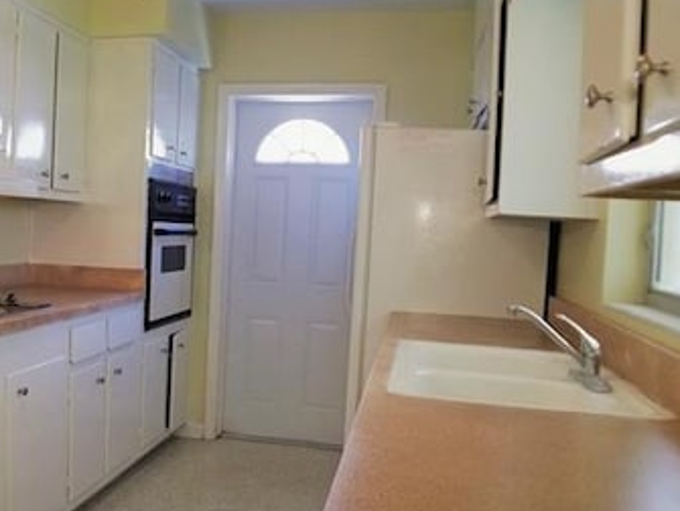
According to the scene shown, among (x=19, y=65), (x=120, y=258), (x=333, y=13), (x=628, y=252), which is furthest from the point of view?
(x=333, y=13)

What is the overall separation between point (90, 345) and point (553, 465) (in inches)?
87.9

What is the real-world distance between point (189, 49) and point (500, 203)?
2.20 metres

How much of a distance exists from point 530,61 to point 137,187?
200cm

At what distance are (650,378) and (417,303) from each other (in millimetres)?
1405

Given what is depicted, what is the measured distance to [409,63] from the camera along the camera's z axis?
3960 millimetres

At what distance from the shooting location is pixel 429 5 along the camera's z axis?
387cm

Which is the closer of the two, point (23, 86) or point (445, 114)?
point (23, 86)

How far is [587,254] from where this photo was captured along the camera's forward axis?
229 centimetres

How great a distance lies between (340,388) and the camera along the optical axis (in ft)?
13.5

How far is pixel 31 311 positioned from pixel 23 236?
116 centimetres

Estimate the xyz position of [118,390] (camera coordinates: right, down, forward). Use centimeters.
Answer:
(-105, 64, 312)

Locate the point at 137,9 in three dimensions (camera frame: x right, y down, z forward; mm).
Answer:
(-1018, -1233, 3336)

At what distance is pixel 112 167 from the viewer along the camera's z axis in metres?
3.38

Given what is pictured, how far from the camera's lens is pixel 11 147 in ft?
9.01

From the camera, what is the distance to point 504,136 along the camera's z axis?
2190mm

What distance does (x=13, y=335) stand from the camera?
7.33 ft

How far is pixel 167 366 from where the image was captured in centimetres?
370

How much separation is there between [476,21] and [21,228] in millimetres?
2626

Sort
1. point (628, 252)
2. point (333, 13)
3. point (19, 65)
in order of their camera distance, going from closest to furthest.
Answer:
point (628, 252)
point (19, 65)
point (333, 13)

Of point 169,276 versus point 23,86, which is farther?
point 169,276

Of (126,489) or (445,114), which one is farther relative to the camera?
(445,114)

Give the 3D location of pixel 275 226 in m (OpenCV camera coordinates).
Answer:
(-0.40, -0.18, 4.11)
